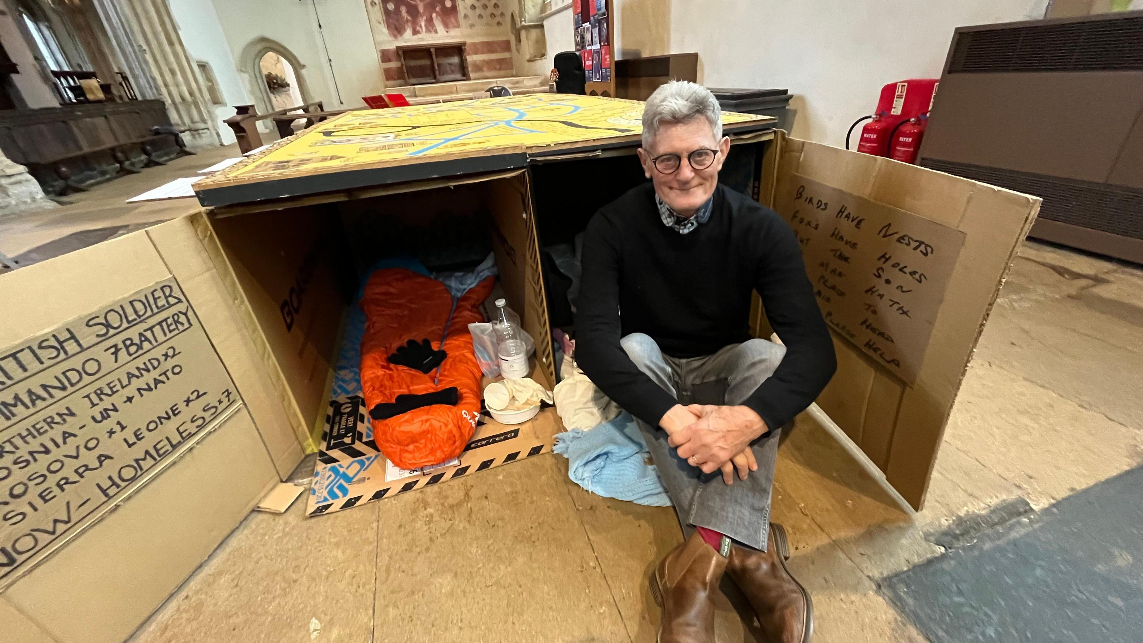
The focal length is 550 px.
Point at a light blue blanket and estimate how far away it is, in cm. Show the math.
Location: (613, 462)
Opposite edges: (563, 432), (670, 499)
Span in the image = sqrt((670 - 563)^2 + (499 - 432)^2) = 126 px
Physical span: about 35.5 cm
Distance from the camera = focal length * physical span / span in the image = 550 * 35.5 / 126 = 155.0 cm
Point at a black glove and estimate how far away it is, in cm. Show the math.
Location: (414, 403)
Opposite edges: (369, 413), (458, 393)
Span in the image = sqrt((458 - 369)^2 + (413 - 393)^2) = 91 px
Physical span: about 28.8 cm
Distance from the camera = focal length * physical span / span in the image = 550 * 28.8 / 91 = 174.1 cm
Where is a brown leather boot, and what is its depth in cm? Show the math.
Location: (774, 589)
Opposite edges: (755, 549), (799, 642)
Span in the image = sqrt((799 - 755)^2 + (642 - 549)^2) = 103 px
Physical span: about 21.8 cm
Distance from the camera = focal length * physical span / span in the image = 550 * 21.8 / 103 = 116.4 cm
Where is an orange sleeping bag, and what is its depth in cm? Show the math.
Location: (386, 380)
Opposite edges: (414, 272), (425, 465)
Span in the image = sqrt((425 - 414)^2 + (465 - 272)^2) = 193 px
Physical span: about 69.0 cm
Distance from the camera = focal length * physical span / span in the image = 550 * 69.0 / 193 = 196.6 cm
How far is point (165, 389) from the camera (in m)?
1.318
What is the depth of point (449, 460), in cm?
163.2
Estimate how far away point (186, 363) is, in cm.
136.1
